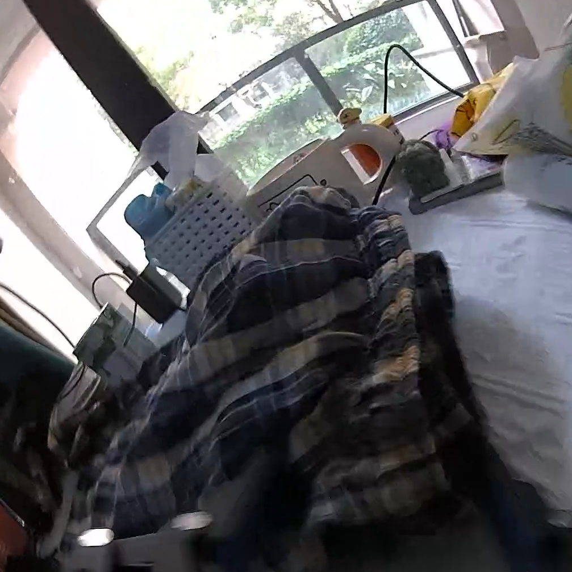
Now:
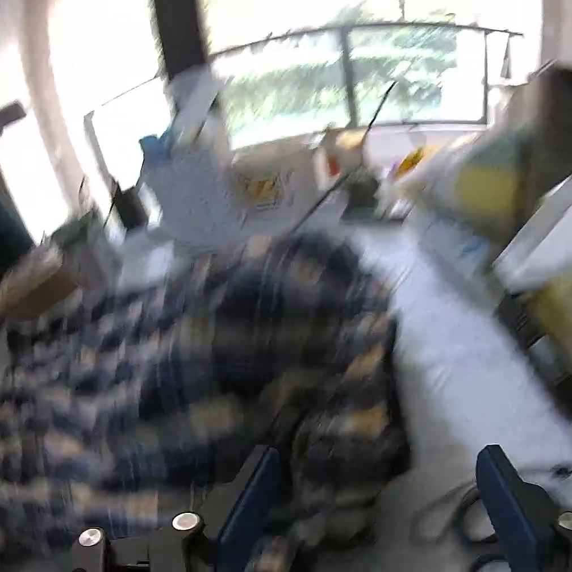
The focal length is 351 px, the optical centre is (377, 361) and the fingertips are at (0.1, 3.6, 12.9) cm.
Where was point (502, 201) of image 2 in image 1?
out of view
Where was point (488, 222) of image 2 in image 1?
out of view
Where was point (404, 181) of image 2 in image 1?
[477, 132]
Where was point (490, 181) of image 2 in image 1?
out of view
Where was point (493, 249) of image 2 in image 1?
out of view
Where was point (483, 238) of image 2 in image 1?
out of view
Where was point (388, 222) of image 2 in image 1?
[476, 188]
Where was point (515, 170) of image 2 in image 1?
out of view
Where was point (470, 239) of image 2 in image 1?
out of view
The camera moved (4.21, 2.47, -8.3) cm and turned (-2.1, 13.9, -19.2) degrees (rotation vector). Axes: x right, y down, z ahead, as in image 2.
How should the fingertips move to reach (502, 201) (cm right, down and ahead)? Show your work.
Match in image 1: out of view, so can't triangulate
Depth by eye ≈ 22.3 cm
Right of the camera ≈ 9.0 cm
Down from the camera ≈ -11.6 cm
From the fingertips = (right, down, depth) − fingertips = (9.0, -11.6, 22.3) − (0.1, 3.6, 12.9) = (8.9, -15.2, 9.4) cm
Between the fingers? no
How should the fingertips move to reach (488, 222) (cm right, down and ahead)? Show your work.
Match in image 1: out of view, so can't triangulate
Depth by eye ≈ 24.4 cm
Right of the camera ≈ 8.5 cm
Down from the camera ≈ -10.6 cm
From the fingertips = (right, down, depth) − fingertips = (8.5, -10.6, 24.4) − (0.1, 3.6, 12.9) = (8.4, -14.2, 11.5) cm
Between the fingers? no
